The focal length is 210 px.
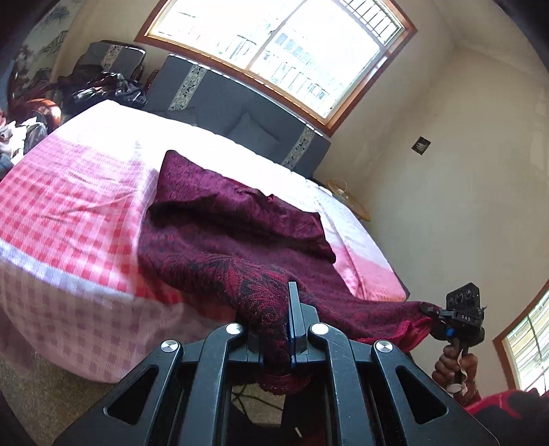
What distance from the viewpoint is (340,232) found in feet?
2.56

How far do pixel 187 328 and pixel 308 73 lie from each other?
2114mm

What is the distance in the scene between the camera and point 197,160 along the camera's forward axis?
0.54 metres

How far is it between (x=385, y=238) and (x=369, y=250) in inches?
43.90

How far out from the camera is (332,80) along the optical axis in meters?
1.63

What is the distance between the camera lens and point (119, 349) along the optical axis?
0.504ft

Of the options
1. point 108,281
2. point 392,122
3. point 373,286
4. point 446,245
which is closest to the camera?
point 108,281

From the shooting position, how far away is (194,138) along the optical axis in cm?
63.5

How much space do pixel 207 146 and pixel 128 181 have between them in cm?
38.5

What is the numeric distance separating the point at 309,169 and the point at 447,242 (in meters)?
1.35

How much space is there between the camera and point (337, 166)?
2053mm

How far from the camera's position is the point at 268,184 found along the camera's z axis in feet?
2.32

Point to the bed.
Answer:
(69, 192)

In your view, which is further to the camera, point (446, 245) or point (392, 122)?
point (392, 122)

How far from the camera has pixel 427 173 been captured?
1.49 meters

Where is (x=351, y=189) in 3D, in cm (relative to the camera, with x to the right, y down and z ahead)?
(84.2, -48.4, 222.8)

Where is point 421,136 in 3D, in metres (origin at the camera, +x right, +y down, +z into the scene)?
(1.424, -0.948, 1.560)

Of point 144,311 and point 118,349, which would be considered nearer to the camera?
point 118,349
